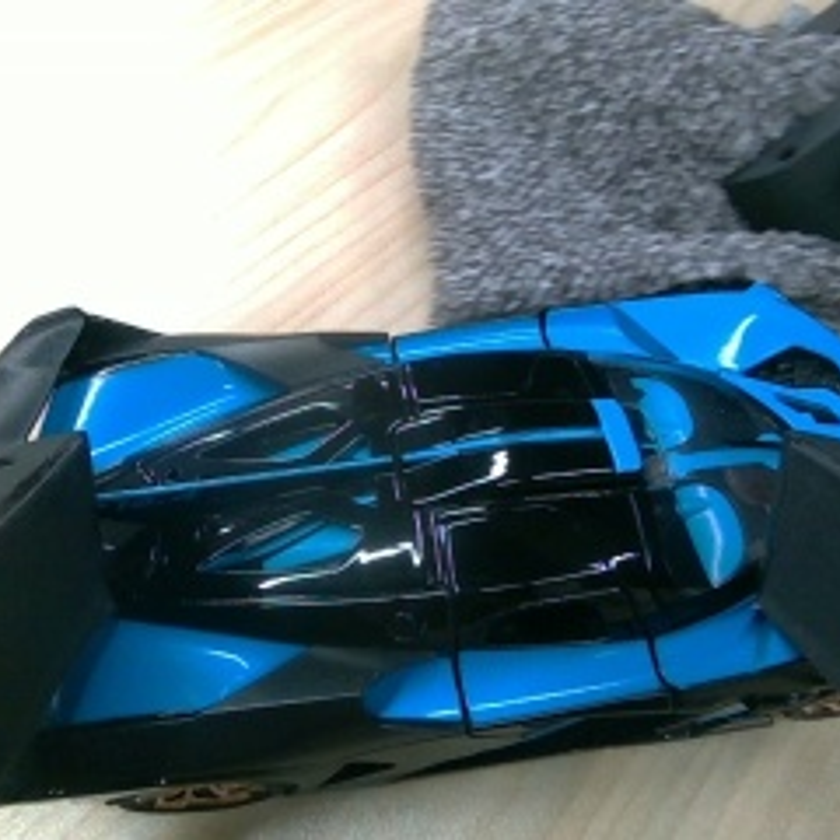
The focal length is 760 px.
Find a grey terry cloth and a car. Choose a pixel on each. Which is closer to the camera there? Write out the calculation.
Grey terry cloth: pixel (596, 103), depth ≈ 14.9 cm
Car: pixel (435, 519), depth ≈ 9.9 cm
Compare the depths: 9.9 < 14.9
Closer to the camera: car
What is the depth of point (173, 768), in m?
0.089
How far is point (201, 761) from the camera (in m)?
0.089
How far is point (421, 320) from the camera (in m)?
0.157
